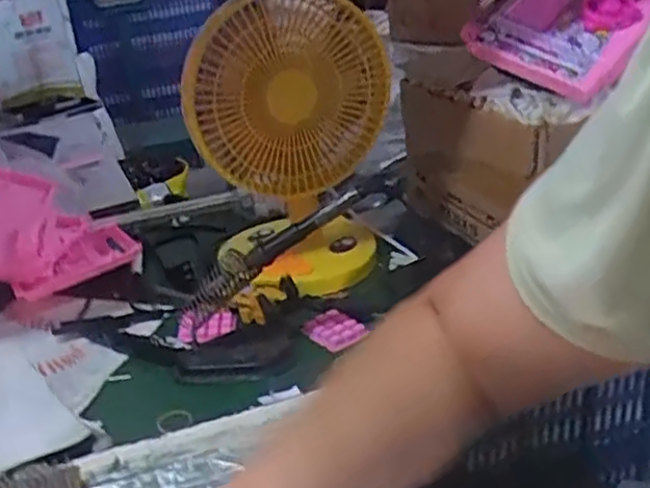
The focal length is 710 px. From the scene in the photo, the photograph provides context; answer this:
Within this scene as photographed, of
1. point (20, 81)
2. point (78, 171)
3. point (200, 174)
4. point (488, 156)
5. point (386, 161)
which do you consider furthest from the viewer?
point (200, 174)

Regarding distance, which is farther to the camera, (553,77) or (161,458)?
(553,77)

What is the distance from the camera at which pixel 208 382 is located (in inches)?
25.79

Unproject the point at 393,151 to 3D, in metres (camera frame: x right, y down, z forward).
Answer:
(0.102, -0.139, 1.081)

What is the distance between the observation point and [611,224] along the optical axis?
0.970 ft

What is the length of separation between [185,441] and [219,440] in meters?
0.029

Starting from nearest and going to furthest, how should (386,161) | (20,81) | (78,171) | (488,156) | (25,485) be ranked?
(25,485) → (488,156) → (386,161) → (78,171) → (20,81)

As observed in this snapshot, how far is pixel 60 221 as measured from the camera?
936mm

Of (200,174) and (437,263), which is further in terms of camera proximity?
(200,174)

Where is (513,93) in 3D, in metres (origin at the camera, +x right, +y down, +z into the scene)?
(0.191, -0.153, 0.742)

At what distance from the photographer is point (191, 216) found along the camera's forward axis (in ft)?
3.462

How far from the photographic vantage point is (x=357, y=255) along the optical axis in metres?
0.855

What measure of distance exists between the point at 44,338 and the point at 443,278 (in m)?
0.497

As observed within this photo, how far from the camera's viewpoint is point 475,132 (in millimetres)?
783

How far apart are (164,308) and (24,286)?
0.189 meters

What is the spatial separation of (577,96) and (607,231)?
440 mm

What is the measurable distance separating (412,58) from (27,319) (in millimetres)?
1499

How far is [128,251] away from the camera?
88.8 cm

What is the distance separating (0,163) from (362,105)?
0.581m

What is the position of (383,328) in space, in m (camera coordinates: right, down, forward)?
(0.034, 0.049, 0.419)

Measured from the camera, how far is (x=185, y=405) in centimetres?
62.9

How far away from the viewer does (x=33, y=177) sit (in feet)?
3.430

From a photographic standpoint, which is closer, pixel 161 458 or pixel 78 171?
pixel 161 458
